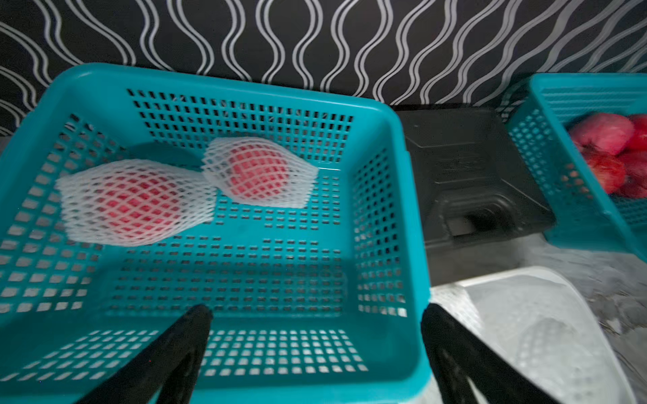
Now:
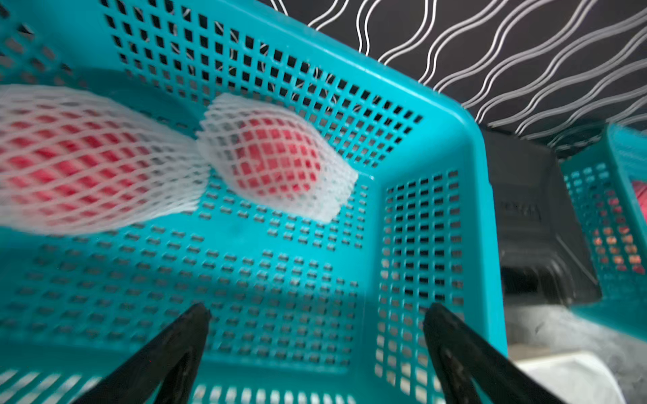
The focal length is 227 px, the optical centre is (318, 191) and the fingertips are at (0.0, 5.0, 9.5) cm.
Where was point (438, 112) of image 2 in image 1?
[362, 110]
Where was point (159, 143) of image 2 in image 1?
[181, 179]
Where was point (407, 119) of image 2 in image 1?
[343, 121]
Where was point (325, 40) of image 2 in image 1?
[269, 88]
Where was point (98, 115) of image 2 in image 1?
[145, 170]
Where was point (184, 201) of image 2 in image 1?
[203, 214]
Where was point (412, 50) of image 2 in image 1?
[342, 71]
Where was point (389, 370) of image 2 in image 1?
[365, 305]
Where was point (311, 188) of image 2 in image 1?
[281, 185]
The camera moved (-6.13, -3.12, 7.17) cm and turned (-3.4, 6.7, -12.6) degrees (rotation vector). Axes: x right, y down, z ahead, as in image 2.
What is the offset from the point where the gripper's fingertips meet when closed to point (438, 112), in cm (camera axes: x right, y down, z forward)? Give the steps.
In image 1: (362, 110)
Lens distortion: small
Corrected for the turn = (362, 110) rotated by (3.4, -6.7, 12.6) degrees = (354, 105)
Disparity in x = 354 - 438 = -84 px
Pixels from centre = 354 - 318 = 36 px
Depth = (focal length * move right - pixels from centre * move ahead) / disparity = (227 * (-6.13) - 36 * 7.17) / (-84) = (-1391.51 - 258.12) / (-84) = -1649.63 / (-84) = 19.6 cm
Right of the camera ~ 10.4 cm
Down from the camera ~ -6.4 cm
From the fingertips = (right, down, depth) - fingertips = (10.4, -6.4, 19.6) - (0.0, 5.0, 9.5) = (10.4, -11.4, 10.1) cm
If I closed now, would that point be between the fingertips? no
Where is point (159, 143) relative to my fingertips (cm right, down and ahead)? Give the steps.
In image 1: (181, 179)
Lens distortion: small, but non-square pixels can throw off triangulation
Depth by eye ~ 15.6 cm
Right of the camera ~ -10.9 cm
Down from the camera ~ -3.1 cm
From the fingertips = (right, down, depth) - fingertips = (-10.9, -3.1, 15.6) - (0.0, 5.0, 9.5) = (-10.9, -8.1, 6.1) cm
If I closed now, would that point be between the fingertips? no
